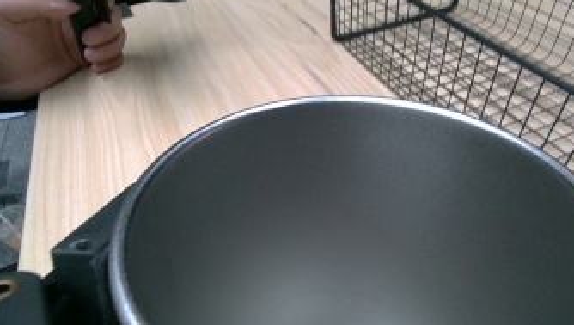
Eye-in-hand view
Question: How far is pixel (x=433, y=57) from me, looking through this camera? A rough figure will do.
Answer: 13 in.

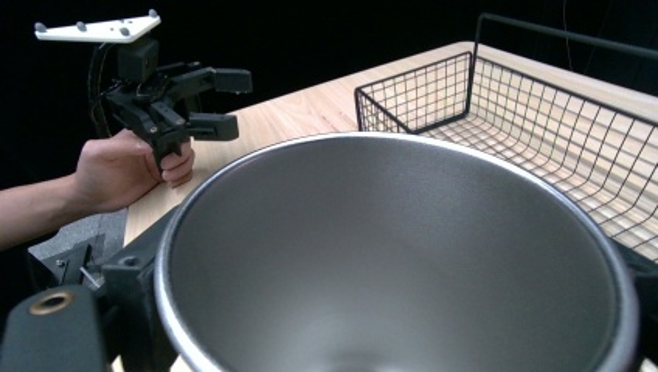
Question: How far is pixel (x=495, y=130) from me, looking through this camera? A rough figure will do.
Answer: 15 in.

